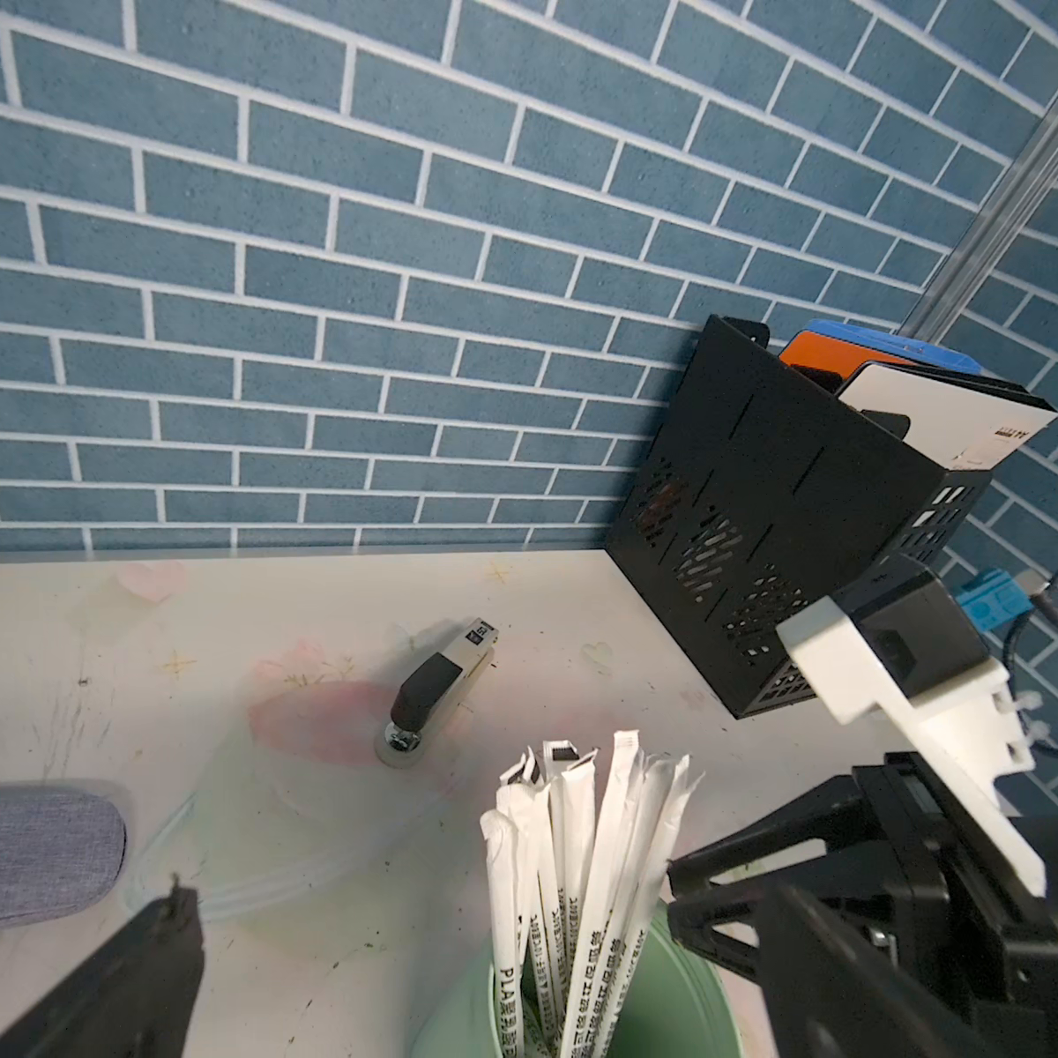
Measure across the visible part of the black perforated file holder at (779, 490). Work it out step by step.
Physical size ~ 26.5 cm
Edge pixels: (686, 653), (846, 405)
Size in the image = sqrt((846 - 686)**2 + (653 - 405)**2) = 295 px
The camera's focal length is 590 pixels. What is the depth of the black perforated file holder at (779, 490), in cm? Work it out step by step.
Distance from the camera = focal length * physical size / size in the image = 590 * 26.5 / 295 = 53.0 cm
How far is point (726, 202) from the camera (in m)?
0.524
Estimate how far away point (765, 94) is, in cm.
47.6
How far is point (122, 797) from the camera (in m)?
0.375
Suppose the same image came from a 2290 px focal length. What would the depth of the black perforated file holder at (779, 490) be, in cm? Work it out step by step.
Distance from the camera = focal length * physical size / size in the image = 2290 * 26.5 / 295 = 205.7 cm
